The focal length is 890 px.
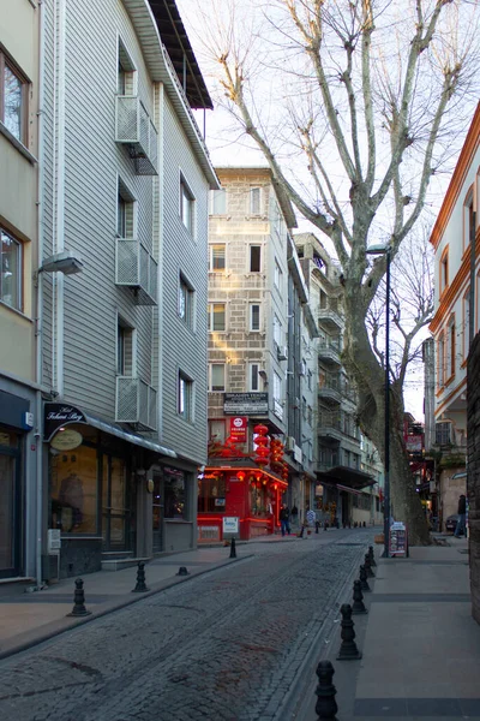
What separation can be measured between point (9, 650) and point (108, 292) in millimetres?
11847

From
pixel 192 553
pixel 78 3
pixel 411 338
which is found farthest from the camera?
pixel 411 338

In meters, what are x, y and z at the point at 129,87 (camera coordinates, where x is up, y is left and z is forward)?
(7.25, 2.95, 23.66)

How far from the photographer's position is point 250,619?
40.3 feet

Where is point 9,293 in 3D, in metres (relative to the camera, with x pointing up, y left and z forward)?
(1.17, 4.07, 15.69)

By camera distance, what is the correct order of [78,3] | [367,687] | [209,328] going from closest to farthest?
[367,687] → [78,3] → [209,328]

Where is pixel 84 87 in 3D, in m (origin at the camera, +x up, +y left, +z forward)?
(5.93, 3.37, 19.34)

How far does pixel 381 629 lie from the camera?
10930mm

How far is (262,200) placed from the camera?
4584 cm

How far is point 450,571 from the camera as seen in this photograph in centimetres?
1900

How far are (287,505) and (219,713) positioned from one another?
51.6 metres

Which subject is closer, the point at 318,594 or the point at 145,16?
the point at 318,594

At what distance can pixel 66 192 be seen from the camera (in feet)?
58.9

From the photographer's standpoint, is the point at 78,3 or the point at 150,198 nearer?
the point at 78,3

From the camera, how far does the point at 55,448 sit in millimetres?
16859

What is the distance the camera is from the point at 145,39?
24172 millimetres

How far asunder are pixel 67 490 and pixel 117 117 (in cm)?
941

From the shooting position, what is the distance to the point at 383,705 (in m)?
7.05

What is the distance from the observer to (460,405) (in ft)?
89.1

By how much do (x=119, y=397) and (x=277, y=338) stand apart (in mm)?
27546

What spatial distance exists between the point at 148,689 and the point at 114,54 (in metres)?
17.5

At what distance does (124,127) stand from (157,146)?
3871 mm

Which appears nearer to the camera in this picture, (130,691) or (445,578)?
(130,691)
